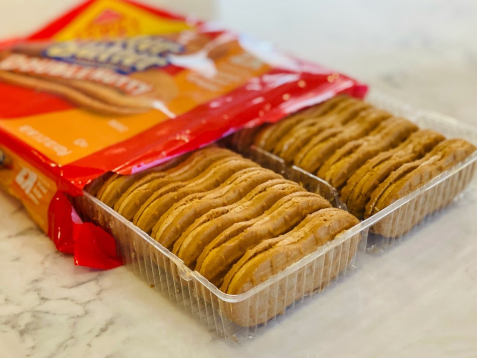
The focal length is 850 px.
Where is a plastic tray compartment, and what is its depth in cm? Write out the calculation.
Location: (213, 299)
Endpoints: (82, 217), (354, 270)
Apparent size = √((354 − 82)² + (270 − 217)²) = 277 px
True size ≈ 11.2 cm
Distance = focal length × true size ÷ apparent size = 850 × 11.2 ÷ 277 = 34.4 cm
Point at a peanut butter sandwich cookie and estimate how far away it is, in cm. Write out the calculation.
Location: (285, 258)
Endpoints: (226, 312), (356, 218)
Apparent size = √((356 − 226)² + (312 − 218)²) = 160 px
True size ≈ 6.3 cm
Distance = focal length × true size ÷ apparent size = 850 × 6.3 ÷ 160 = 33.5 cm
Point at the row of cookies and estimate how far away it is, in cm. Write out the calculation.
Location: (225, 216)
Endpoints: (98, 191), (353, 225)
Apparent size = √((353 − 98)² + (225 − 191)²) = 257 px
True size ≈ 10.7 cm
Distance = focal length × true size ÷ apparent size = 850 × 10.7 ÷ 257 = 35.4 cm
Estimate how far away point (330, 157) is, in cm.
39.7
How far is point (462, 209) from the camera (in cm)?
40.7
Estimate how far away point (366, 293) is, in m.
0.355
